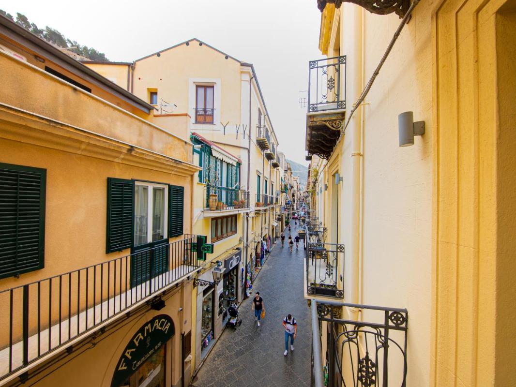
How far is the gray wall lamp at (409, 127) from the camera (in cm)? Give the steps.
Endpoints: (409, 111), (409, 146)
Physical size ≈ 30.2 cm
Size in the image = 146 - 111 = 35 px
Focal length ≈ 240 px
Distance = focal length × physical size / size in the image = 240 × 30.2 / 35 = 207.1 cm
